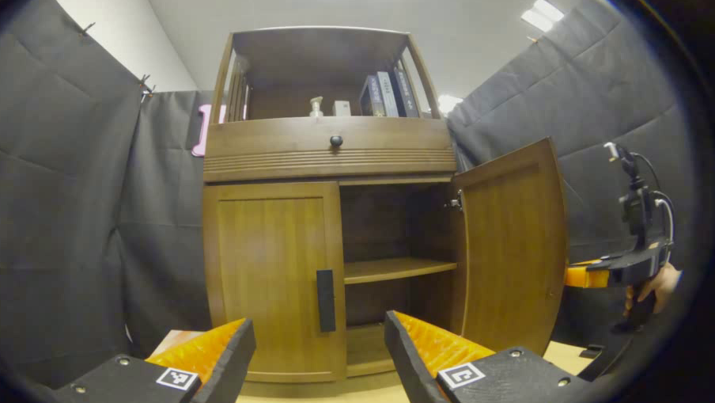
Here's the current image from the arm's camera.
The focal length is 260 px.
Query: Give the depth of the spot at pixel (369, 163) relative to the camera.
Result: Somewhere near 0.56 m.
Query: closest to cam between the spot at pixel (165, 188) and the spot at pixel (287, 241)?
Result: The spot at pixel (287, 241).
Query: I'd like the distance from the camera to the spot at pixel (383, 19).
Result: Depth: 1.84 m.
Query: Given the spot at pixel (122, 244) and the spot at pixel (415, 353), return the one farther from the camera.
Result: The spot at pixel (122, 244) is more distant.
